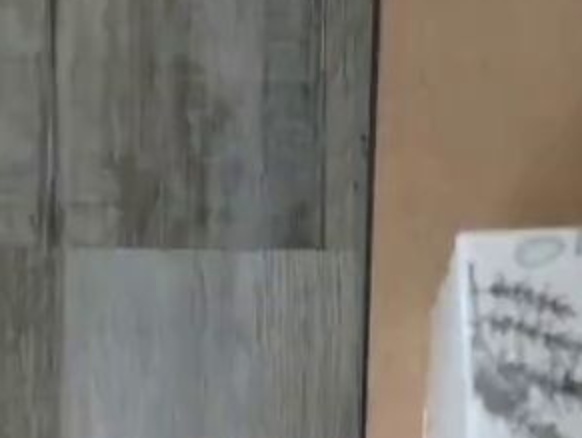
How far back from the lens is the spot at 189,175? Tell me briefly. The spot at 189,175 lies at roughly 39.5 centimeters from the camera.
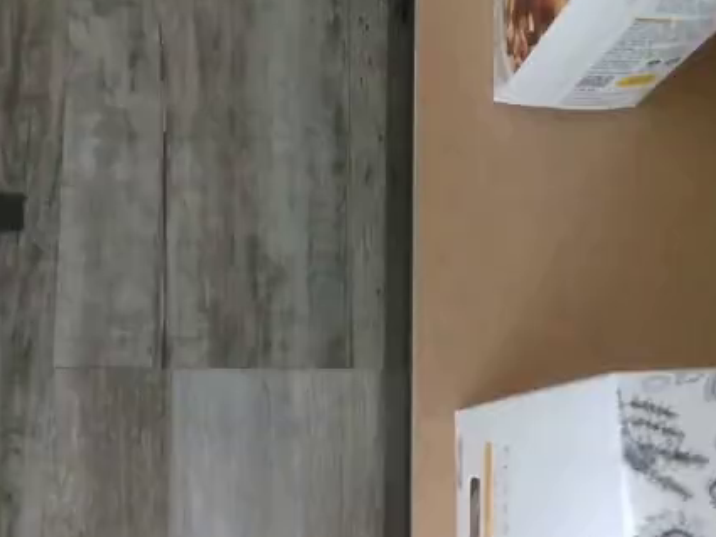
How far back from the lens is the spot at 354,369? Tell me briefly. The spot at 354,369 lies at roughly 46.4 centimeters from the camera.
